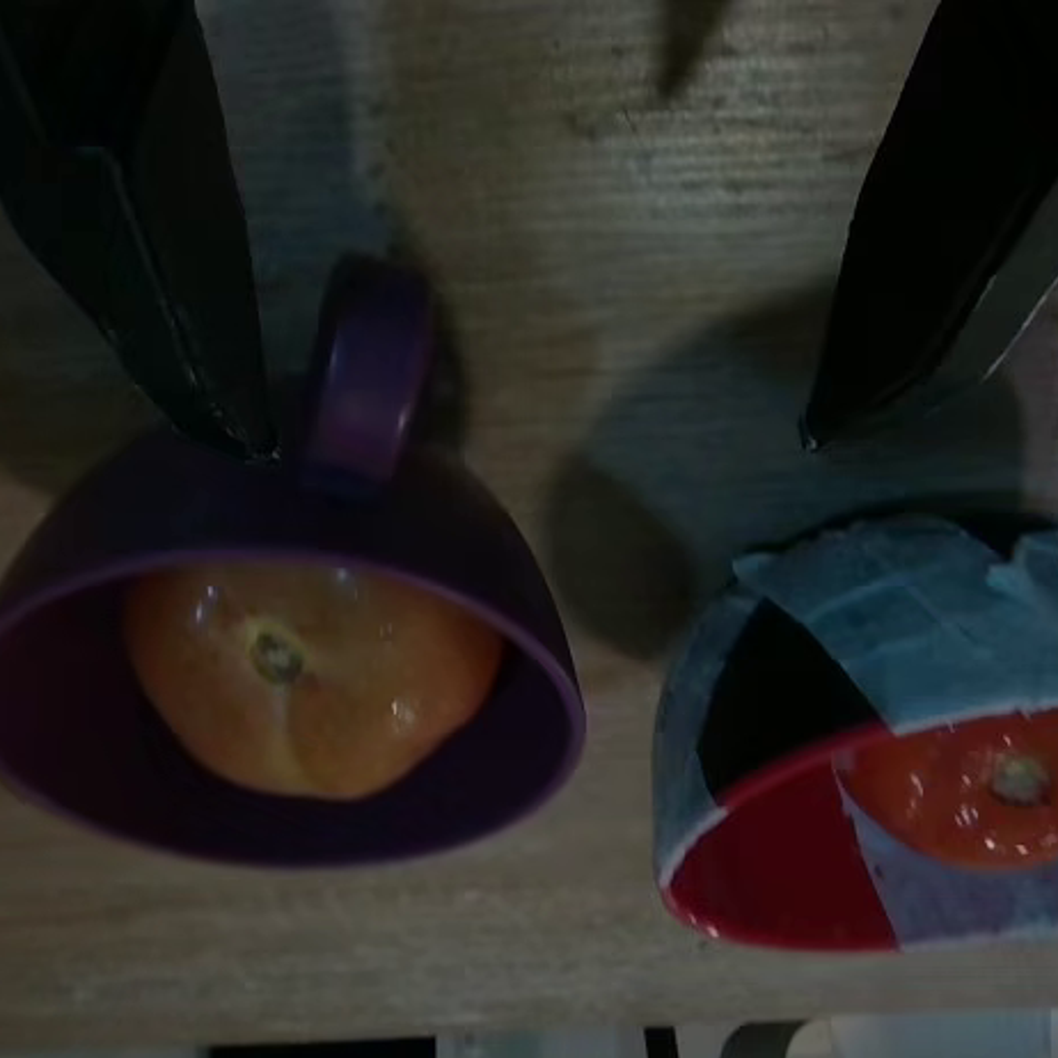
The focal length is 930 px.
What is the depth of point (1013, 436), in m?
0.191
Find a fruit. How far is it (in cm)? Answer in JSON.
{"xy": [310, 681], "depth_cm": 15.6}
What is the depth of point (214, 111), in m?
0.081
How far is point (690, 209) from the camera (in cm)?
15.4
